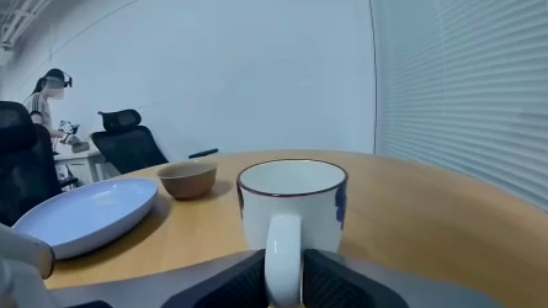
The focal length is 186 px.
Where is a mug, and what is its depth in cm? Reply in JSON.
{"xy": [294, 199], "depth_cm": 10.4}
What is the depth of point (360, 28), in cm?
102.9
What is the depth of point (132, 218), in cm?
17.8
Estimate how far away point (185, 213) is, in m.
0.249
